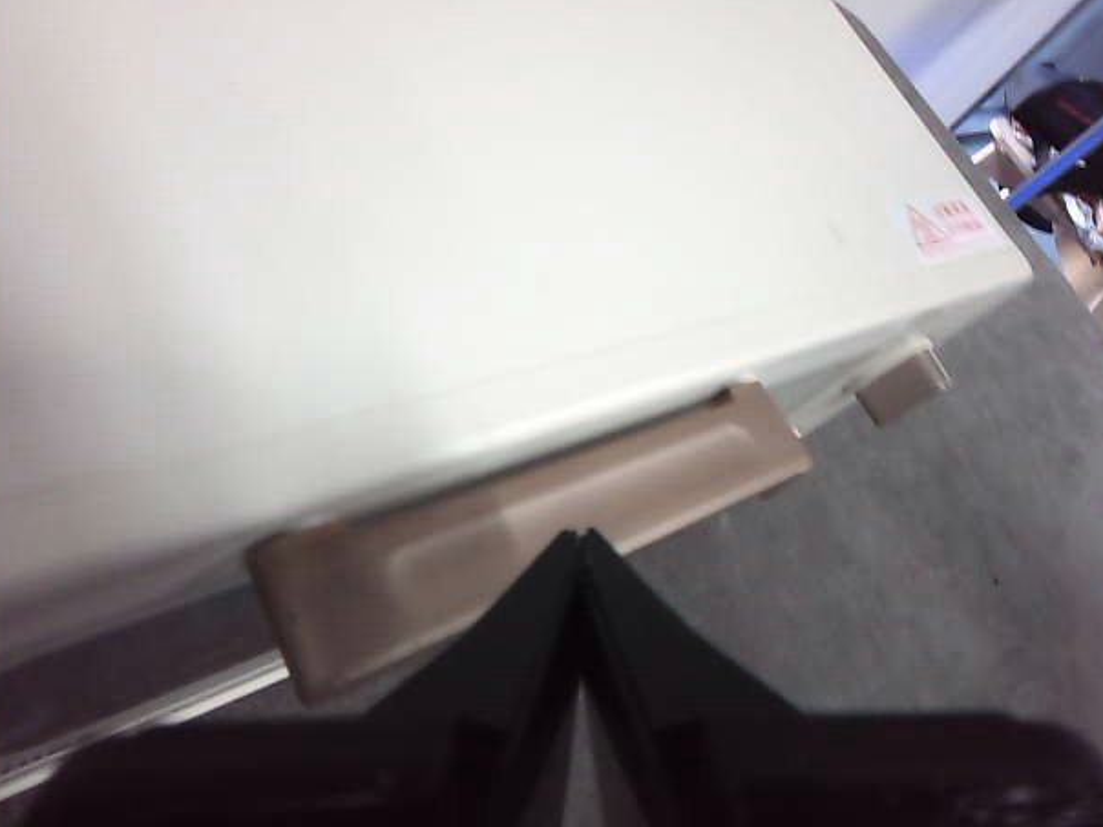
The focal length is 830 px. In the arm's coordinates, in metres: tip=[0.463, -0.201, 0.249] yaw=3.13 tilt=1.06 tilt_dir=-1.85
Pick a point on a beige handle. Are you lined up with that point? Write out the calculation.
Beige handle: at (530, 535)
Where the gripper would land if it went straight down: (521, 645)
Gap right in the image ~ 0.007 m
Gap up in the image ~ 0.028 m
Image right, in the arm's axes = (cos(yaw), sin(yaw)) = (cos(3.13), sin(3.13)) = (-1.000, 0.012)
Image up, in the arm's axes = (-sin(yaw), cos(yaw)) = (-0.012, -1.000)
Move = gap right * image right + gap up * image up = 0.007 * (-1.000, 0.012) + 0.028 * (-0.012, -1.000) = (-0.007, -0.028) m
Target = tip + move = (0.463, -0.201) + (-0.007, -0.028) = (0.456, -0.229) m
Length of the move = sqrt((-0.007)**2 + (-0.028)**2) = 0.029 m
Lined up (within 0.02 m)? 0.029 >= 0.02, so no
